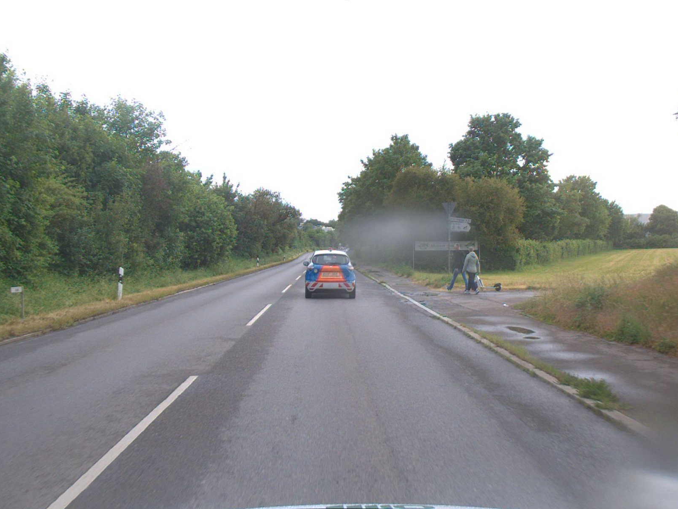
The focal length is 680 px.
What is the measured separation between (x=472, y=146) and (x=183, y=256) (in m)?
35.1

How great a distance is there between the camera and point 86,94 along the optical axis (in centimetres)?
3979

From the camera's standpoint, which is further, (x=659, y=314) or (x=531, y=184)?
(x=531, y=184)

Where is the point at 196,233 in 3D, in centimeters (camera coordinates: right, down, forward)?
(-970, -135, 4670)

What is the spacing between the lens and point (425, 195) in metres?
50.8

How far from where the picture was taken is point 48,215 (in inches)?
961

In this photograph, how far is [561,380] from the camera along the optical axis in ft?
26.7

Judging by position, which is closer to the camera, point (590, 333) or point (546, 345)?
point (546, 345)

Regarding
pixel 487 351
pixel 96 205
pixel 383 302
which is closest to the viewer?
pixel 487 351

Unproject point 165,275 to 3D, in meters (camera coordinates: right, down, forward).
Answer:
(-9.47, 1.07, 37.35)

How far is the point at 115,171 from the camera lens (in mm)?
33032

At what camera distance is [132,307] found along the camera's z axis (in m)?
20.5

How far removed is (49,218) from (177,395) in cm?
2194

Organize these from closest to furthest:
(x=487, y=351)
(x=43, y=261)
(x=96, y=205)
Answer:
(x=487, y=351), (x=43, y=261), (x=96, y=205)

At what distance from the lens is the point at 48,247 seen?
25027mm

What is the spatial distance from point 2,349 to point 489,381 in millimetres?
8412

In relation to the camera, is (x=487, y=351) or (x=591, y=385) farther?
(x=487, y=351)

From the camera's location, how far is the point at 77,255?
27142mm

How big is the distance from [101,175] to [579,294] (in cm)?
2500

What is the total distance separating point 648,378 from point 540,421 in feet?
8.52

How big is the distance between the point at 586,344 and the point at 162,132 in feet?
108

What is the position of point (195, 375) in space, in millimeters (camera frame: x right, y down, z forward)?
(-1773, 1420, 8492)

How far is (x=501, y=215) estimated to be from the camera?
50255mm
